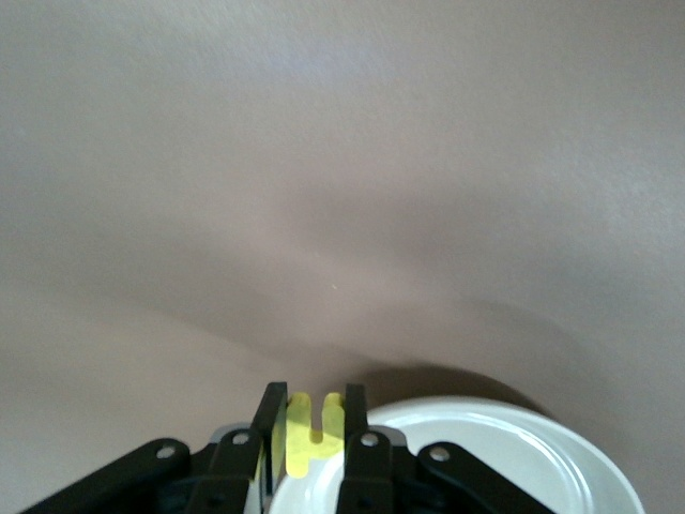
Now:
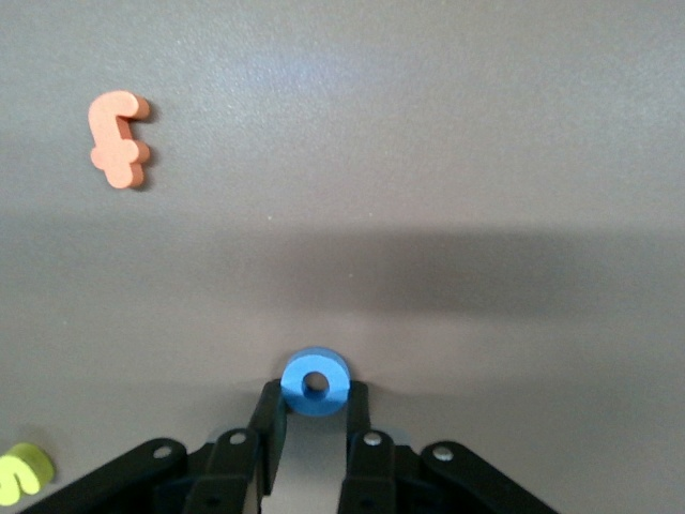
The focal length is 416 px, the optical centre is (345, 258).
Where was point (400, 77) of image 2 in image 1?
[21, 273]
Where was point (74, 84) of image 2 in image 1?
out of view
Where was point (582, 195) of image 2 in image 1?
[117, 372]
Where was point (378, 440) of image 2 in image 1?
on the gripper
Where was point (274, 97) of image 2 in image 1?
out of view
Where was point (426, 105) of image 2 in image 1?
[34, 293]
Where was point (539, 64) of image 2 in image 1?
[100, 298]
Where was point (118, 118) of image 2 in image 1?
out of view
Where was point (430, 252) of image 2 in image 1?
[29, 368]
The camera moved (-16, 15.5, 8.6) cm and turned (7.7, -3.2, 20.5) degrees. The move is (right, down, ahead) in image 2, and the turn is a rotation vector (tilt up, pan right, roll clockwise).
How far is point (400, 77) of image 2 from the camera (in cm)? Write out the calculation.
Match in image 1: (21, 273)
Lens distortion: small
With the camera's turn undone = (21, 273) rotated by (-7.7, 3.2, -20.5) degrees = (82, 435)
Disparity in y = 435 - 77 = 358 px
Pixels from centre = 435 - 258 = 177 px
Depth = (focal length · move down - pixels from centre · move ahead) / disparity = (416 · 15.5 - 177 · 8.6) / 358 = (6448 - 1522.2) / 358 = 4925.8 / 358 = 13.8 cm
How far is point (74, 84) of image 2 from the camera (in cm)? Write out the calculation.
Match in image 1: out of view, so can't triangulate
Depth by eye ≈ 14.2 cm
